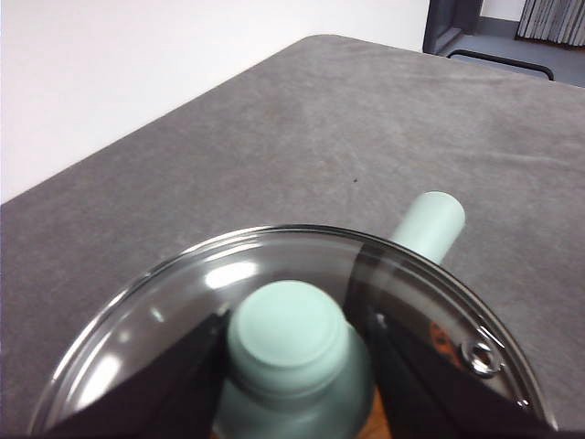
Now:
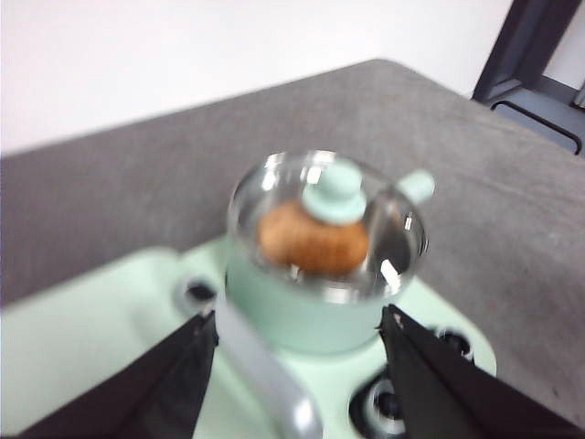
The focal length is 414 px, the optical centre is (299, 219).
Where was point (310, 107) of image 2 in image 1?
[237, 120]
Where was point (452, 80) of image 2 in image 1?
[399, 41]
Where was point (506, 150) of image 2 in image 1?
[504, 106]
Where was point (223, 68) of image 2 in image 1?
[99, 100]
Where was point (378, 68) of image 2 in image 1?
[312, 46]
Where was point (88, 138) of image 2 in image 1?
out of view
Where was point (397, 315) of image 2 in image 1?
on the gripper
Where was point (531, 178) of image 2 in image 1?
[551, 136]
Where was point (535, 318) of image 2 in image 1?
out of view
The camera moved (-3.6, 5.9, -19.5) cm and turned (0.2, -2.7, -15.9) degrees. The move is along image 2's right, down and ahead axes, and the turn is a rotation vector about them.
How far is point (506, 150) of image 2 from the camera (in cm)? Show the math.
Match in image 1: (504, 106)
Lens distortion: small
Without the rotation = (504, 106) rotated by (-0.2, 2.7, 15.9) degrees = (552, 169)
Disparity in x = 552 - 506 = 46 px
Pixels from centre = 552 - 299 = 253 px
Depth = (focal length × move right - pixels from centre × move ahead) / disparity = (414 × (-3.6) - 253 × (-19.5)) / 46 = (-1490.4 - (-4933.5)) / 46 = 3443.1 / 46 = 74.8 cm
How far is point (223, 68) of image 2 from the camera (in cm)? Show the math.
Match in image 1: (99, 100)
Lens distortion: small
Without the rotation = (99, 100) rotated by (-0.2, 2.7, 15.9) degrees = (161, 57)
Disparity in x = 161 - 223 = -62 px
Pixels from centre = 161 - 299 = -138 px
Depth = (focal length × move right - pixels from centre × move ahead) / disparity = (414 × (-3.6) - (-138) × (-19.5)) / (-62) = (-1490.4 - 2691) / (-62) = -4181.4 / (-62) = 67.4 cm
